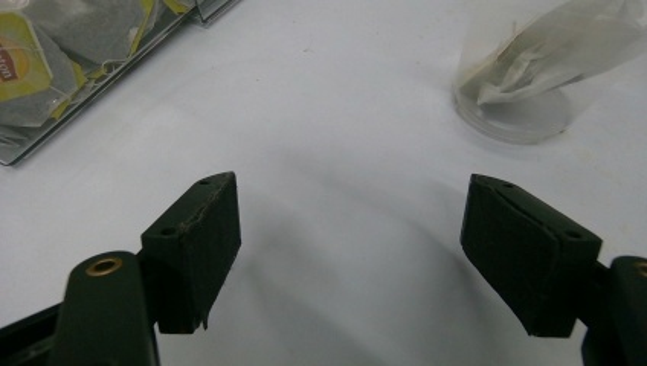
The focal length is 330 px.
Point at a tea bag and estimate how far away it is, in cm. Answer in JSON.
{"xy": [41, 78], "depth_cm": 12.8}
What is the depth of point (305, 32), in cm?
17.4
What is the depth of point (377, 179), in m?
0.125
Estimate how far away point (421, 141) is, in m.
0.134
